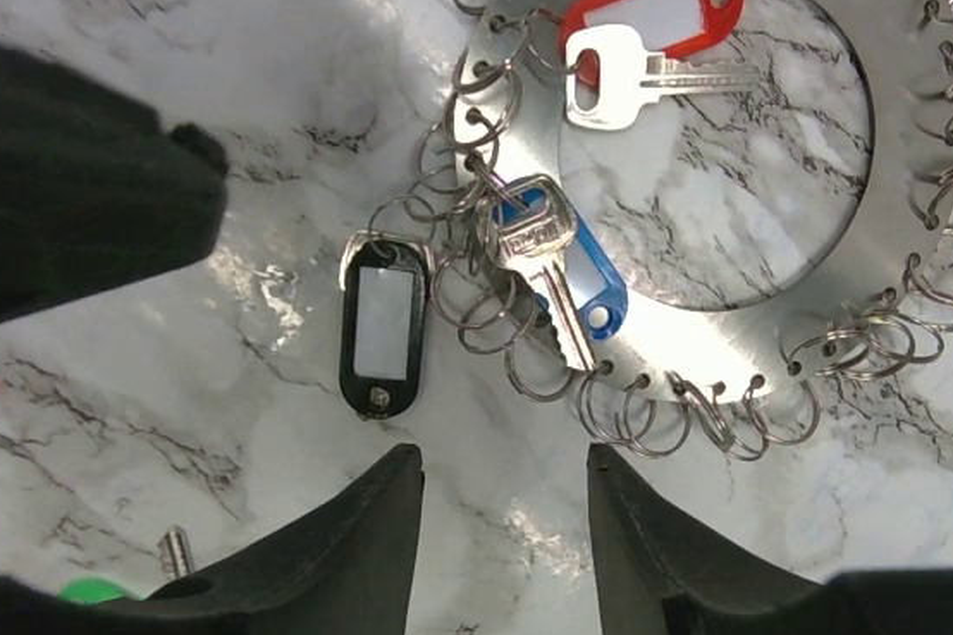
Should the hand be moved left or right to match up with the tag at 384,271? -> Left
What's the approach distance from the fingertips to the tag at 384,271? Roughly is fine. -> 2 inches
